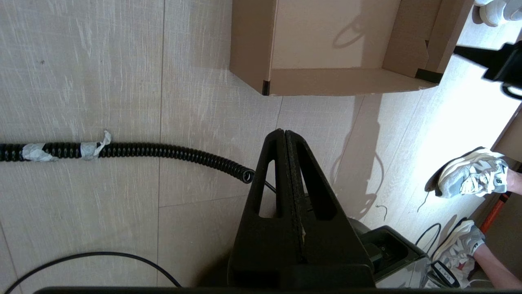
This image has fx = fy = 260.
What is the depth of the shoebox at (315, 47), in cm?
39.5
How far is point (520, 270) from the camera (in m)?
1.183
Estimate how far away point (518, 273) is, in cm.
119.0
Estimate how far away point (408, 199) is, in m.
0.846
